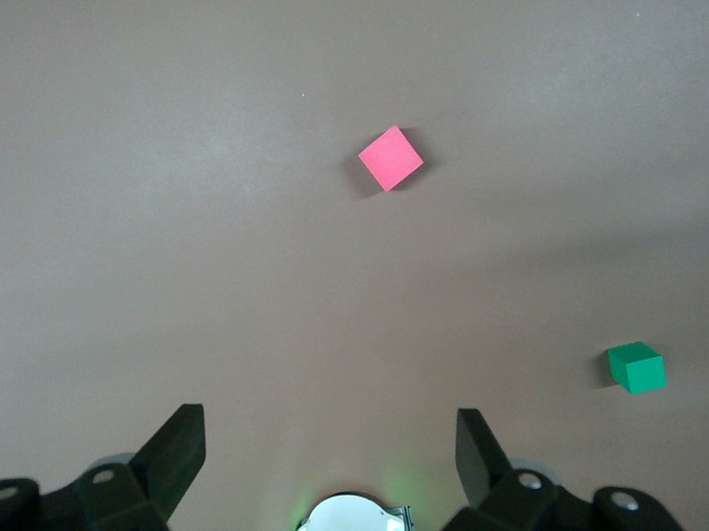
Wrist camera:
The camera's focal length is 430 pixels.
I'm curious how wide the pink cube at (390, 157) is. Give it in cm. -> 5.9 cm
